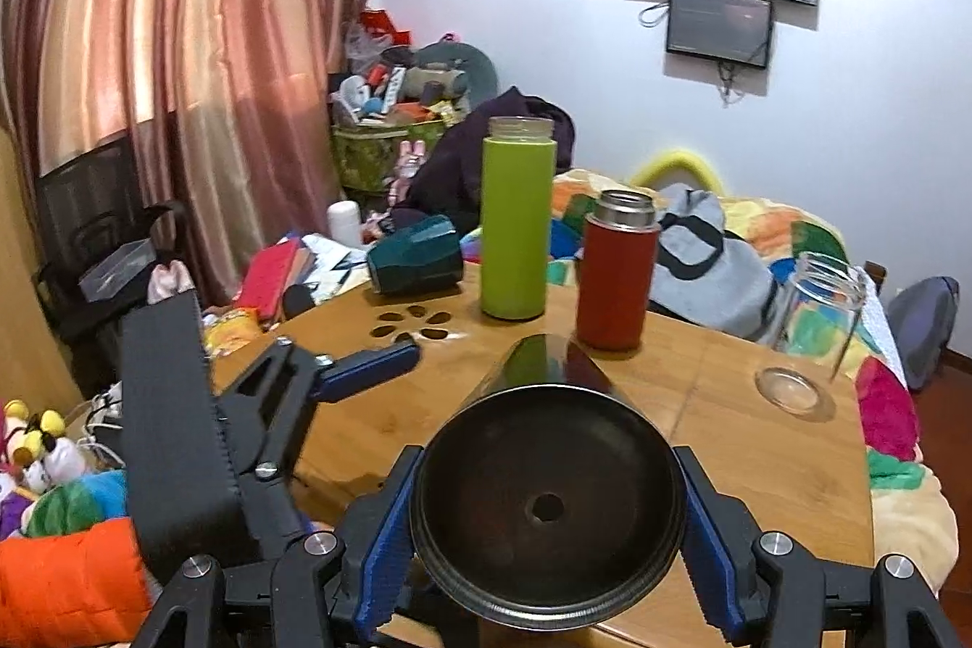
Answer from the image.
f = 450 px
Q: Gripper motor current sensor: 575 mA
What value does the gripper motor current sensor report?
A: The gripper motor current sensor reports 575 mA.
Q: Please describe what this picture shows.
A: A gripper holds a dark round container above a wooden table on which several bottles and other vessels are placed, in a cluttered room.
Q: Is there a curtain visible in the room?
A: Yes, there is.
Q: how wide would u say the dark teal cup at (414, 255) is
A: 9.1 centimetres
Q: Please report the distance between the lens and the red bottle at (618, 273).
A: 33.8 centimetres
